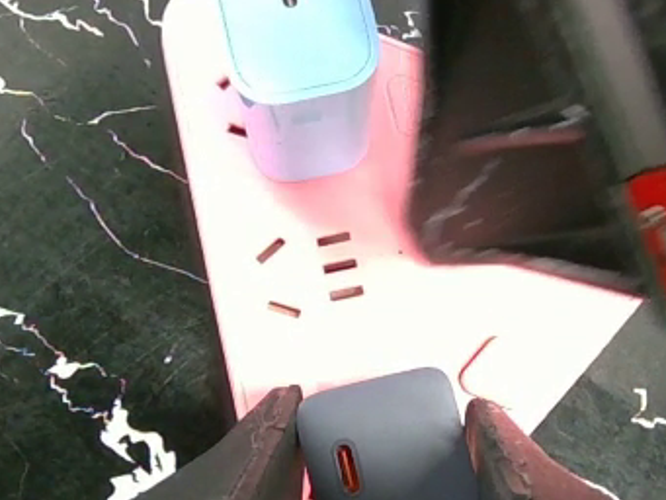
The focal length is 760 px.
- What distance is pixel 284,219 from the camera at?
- 172 millimeters.
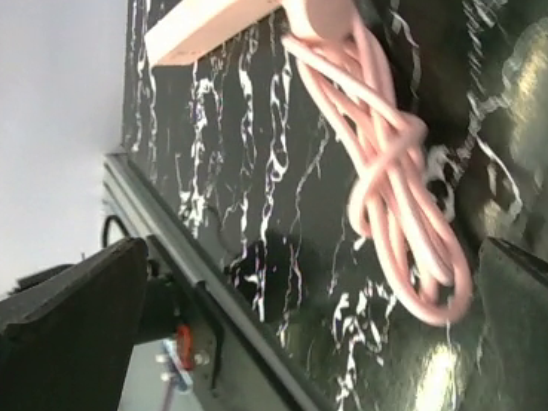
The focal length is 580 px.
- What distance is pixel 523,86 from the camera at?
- 241 millimeters.
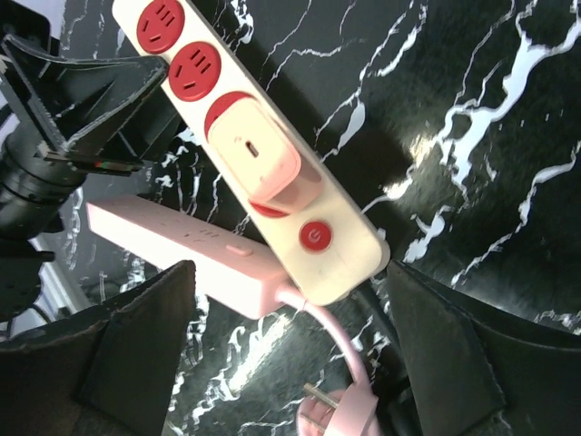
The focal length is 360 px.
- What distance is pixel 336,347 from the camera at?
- 223 millimeters.
